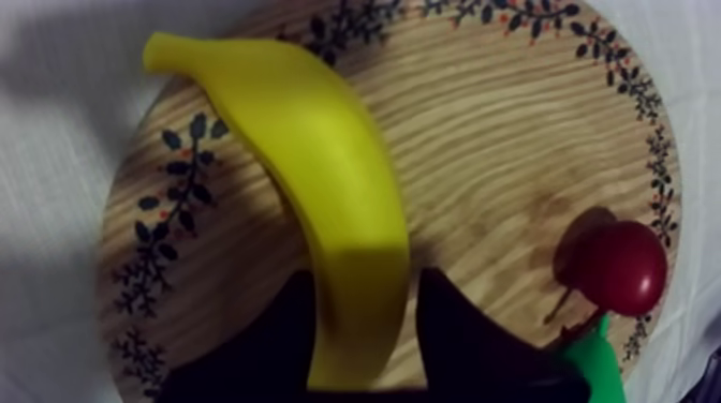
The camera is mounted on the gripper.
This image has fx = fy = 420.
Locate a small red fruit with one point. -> (620, 267)
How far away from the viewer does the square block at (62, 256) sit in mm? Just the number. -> No square block in this image
